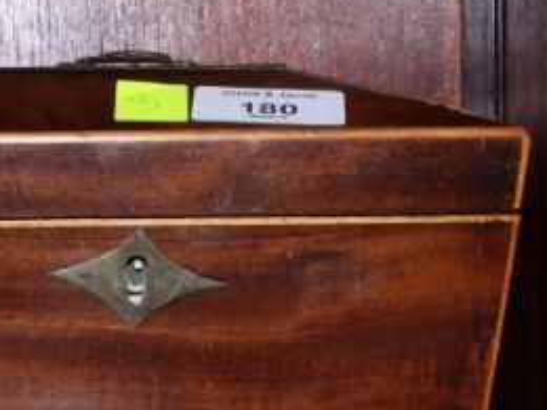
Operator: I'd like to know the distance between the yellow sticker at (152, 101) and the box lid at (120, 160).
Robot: 3.4 centimeters
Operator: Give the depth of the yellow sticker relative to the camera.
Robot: 62.2 centimeters
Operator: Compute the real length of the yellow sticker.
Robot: 2.2 centimeters
